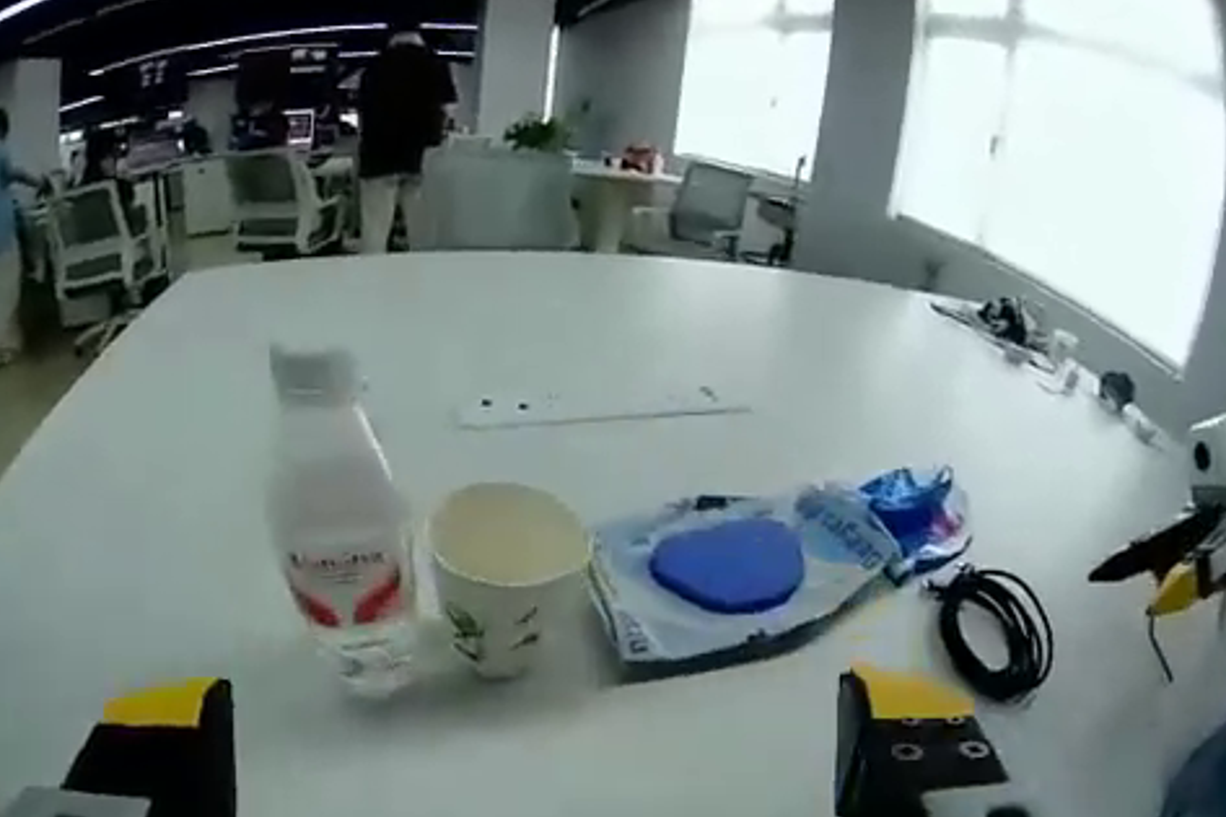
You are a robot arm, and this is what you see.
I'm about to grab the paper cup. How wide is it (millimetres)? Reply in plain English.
The paper cup measures 64 mm across.
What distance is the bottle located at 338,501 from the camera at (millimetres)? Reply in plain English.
Measured from the camera, the bottle located at 338,501 is 175 mm away.
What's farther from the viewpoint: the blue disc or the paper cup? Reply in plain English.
Looking at the blue disc and the paper cup, the one further back is the blue disc.
